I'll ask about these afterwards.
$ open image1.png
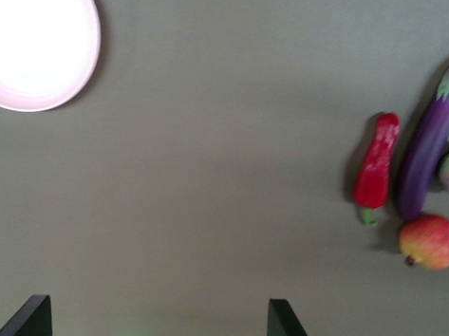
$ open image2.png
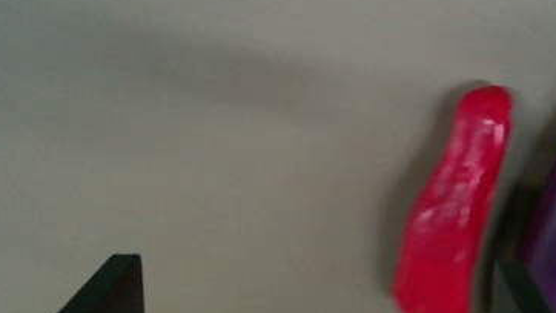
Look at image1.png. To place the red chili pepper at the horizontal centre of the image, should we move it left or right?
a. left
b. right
a.
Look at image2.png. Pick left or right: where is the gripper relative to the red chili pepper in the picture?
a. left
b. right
a.
